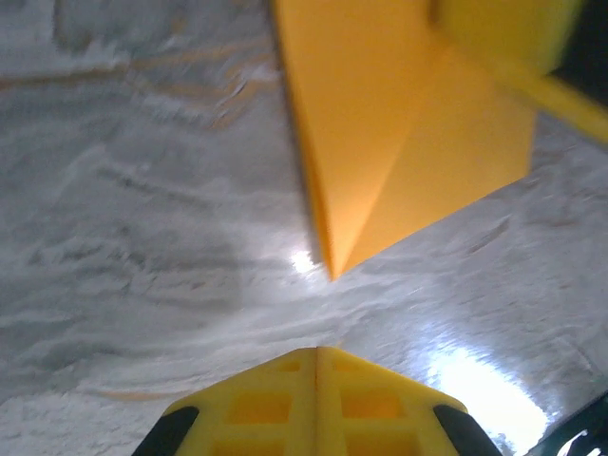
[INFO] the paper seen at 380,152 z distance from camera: 11 centimeters
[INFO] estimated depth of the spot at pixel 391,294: 13 centimeters
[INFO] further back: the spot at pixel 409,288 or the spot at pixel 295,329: The spot at pixel 409,288
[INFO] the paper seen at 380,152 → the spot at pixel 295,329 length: 6 centimeters
